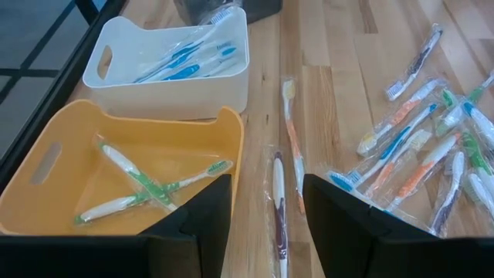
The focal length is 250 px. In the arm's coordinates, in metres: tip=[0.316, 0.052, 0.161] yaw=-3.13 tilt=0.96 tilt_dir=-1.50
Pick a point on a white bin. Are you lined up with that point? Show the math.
White bin: pixel (187, 99)
Where the gripper would land if it went straight down: (275, 257)
Error right in the picture ≈ -0.092 m
Error up in the picture ≈ 0.162 m
Picture right, in the arm's axes = (cos(yaw), sin(yaw)) = (cos(-3.13), sin(-3.13)) = (-1.000, -0.012)
Picture up, in the arm's axes = (-sin(yaw), cos(yaw)) = (0.012, -1.000)
Move = error right × picture right + error up × picture up = -0.092 × (-1.000, -0.012) + 0.162 × (0.012, -1.000) = (0.094, -0.161) m
Target = tip + move = (0.316, 0.052) + (0.094, -0.161) = (0.410, -0.109) m
Length of the move = √(0.094² + (-0.161)²) = 0.186 m
Lined up (within 0.02 m)? 0.186 ≥ 0.02, so no
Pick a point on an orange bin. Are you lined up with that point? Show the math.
Orange bin: pixel (65, 181)
Where the gripper would land if it went straight down: (275, 257)
Error right in the picture ≈ -0.222 m
Error up in the picture ≈ 0.073 m
Picture right, in the arm's axes = (cos(yaw), sin(yaw)) = (cos(-3.13), sin(-3.13)) = (-1.000, -0.012)
Picture up, in the arm's axes = (-sin(yaw), cos(yaw)) = (0.012, -1.000)
Move = error right × picture right + error up × picture up = -0.222 × (-1.000, -0.012) + 0.073 × (0.012, -1.000) = (0.223, -0.070) m
Target = tip + move = (0.316, 0.052) + (0.223, -0.070) = (0.539, -0.018) m
Length of the move = √(0.223² + (-0.070)²) = 0.234 m
Lined up (within 0.02 m)? 0.234 ≥ 0.02, so no
